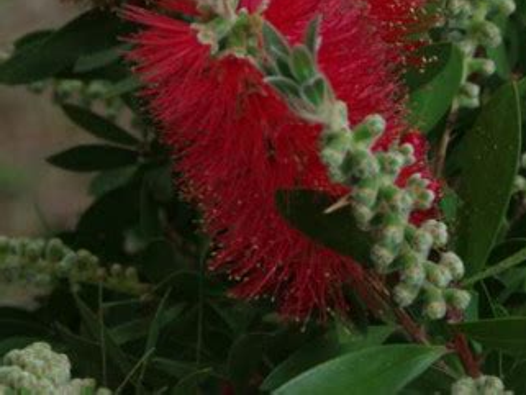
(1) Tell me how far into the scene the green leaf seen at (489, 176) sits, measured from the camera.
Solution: Approximately 0.562 metres
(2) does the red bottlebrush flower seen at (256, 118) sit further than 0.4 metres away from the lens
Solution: Yes
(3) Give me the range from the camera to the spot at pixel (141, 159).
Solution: Approximately 0.679 metres
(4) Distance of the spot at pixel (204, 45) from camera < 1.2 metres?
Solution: Yes
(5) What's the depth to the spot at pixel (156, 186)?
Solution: Approximately 0.662 metres
